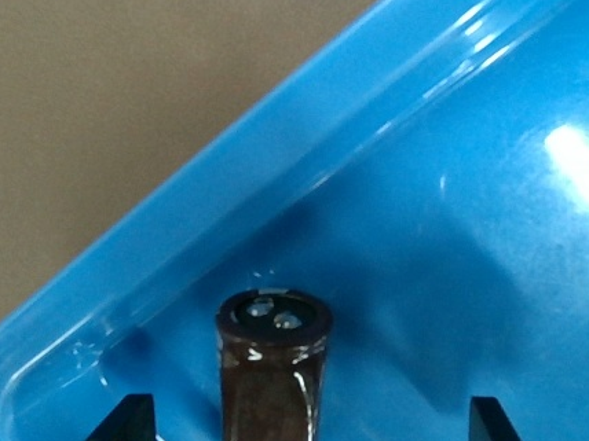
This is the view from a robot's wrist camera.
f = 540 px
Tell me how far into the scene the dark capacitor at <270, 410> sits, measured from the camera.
About 0.130m
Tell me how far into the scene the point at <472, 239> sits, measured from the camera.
About 0.136m
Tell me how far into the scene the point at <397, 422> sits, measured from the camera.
About 0.158m
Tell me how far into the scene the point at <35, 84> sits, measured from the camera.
About 0.146m
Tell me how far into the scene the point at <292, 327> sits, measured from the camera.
About 0.130m
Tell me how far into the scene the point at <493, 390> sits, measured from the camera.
About 0.149m
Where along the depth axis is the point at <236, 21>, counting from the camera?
About 0.132m
